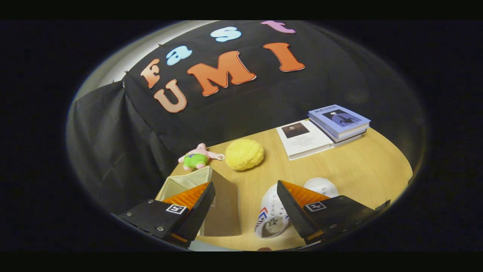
Question: Does the blue book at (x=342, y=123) need to be pushed right or left to be horizontally centred in the photo?
Answer: Left.

Question: If the robot picked up the blue book, which horizontal direction would it need to carry it to reach the yellow sponge?
Answer: Left.

Question: Given the location of the yellow sponge at (x=243, y=154), what camera-frame translation (left/right, up/down, forward/back) would bring the small pink plush toy at (x=195, y=159) to it?
Answer: Right: 235 millimeters, up: 48 millimeters, back: 134 millimeters.

Question: Is the yellow sponge skinnier than 100 millimeters?
Answer: Nope.

